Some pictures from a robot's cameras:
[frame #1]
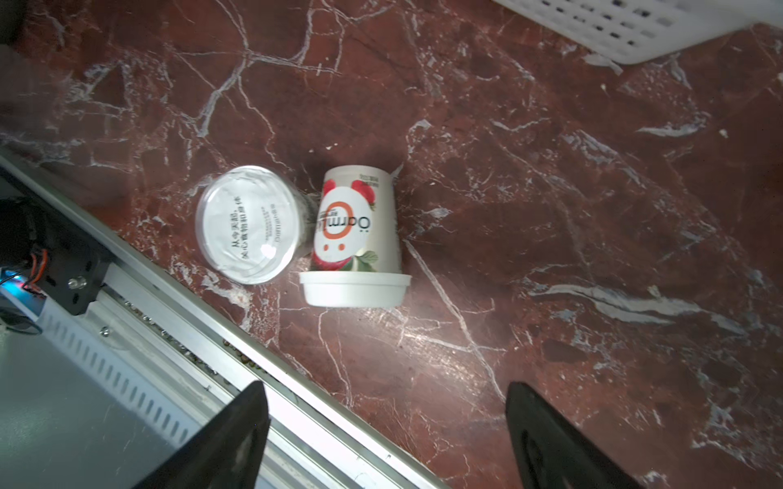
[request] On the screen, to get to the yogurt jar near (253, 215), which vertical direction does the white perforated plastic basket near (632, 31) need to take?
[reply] down
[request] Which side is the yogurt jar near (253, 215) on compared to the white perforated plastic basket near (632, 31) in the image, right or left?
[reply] left
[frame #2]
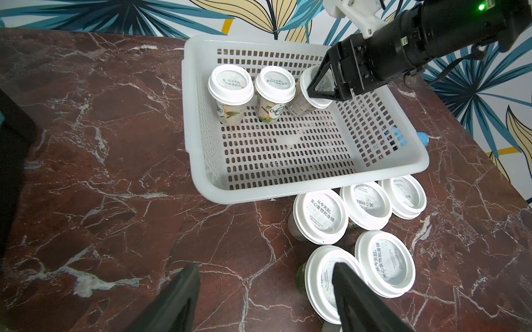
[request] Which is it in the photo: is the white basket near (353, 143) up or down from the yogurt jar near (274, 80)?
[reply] down
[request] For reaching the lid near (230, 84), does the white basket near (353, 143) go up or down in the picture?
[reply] up
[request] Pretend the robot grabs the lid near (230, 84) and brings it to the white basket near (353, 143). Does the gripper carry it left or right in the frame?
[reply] right
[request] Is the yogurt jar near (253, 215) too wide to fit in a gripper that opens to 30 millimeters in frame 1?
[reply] yes
